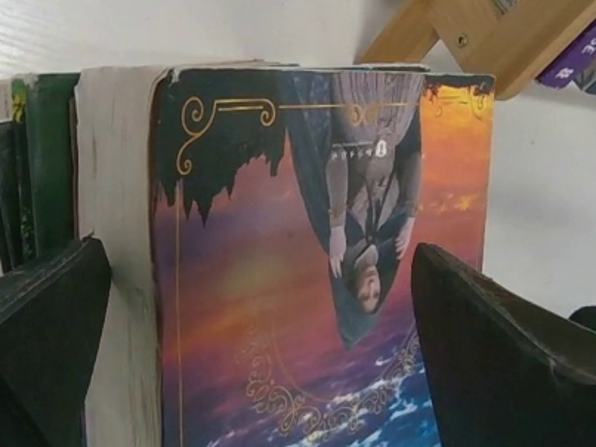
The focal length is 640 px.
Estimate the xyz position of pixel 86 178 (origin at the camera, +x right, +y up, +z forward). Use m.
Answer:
(-0.054, 0.011, 0.160)

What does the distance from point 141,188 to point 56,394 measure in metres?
0.047

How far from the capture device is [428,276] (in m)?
0.133

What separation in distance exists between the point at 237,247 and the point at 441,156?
0.282ft

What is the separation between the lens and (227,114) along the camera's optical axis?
0.497 feet

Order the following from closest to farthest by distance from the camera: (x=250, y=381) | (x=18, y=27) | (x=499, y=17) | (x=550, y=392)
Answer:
1. (x=550, y=392)
2. (x=250, y=381)
3. (x=18, y=27)
4. (x=499, y=17)

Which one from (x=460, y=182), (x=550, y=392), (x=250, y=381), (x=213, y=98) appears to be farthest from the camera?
(x=460, y=182)

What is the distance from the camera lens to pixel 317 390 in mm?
193

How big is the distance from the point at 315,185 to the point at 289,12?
0.700ft

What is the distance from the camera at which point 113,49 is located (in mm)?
307

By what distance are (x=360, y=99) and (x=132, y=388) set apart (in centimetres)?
9.8

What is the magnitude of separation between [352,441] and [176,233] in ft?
0.331

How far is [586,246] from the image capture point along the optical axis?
0.584 metres

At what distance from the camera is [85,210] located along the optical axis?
0.162m

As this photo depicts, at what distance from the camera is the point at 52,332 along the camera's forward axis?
11.5 centimetres

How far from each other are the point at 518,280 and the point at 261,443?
403mm

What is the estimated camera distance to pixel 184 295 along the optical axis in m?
0.152

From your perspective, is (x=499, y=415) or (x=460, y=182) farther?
(x=460, y=182)

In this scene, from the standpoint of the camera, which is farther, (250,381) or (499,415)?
(250,381)

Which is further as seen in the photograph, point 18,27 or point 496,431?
point 18,27

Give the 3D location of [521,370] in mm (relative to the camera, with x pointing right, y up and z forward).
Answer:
(28, -18, 83)

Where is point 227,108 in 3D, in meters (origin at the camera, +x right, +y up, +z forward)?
(-0.017, 0.027, 0.151)

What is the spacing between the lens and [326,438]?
20.0 centimetres
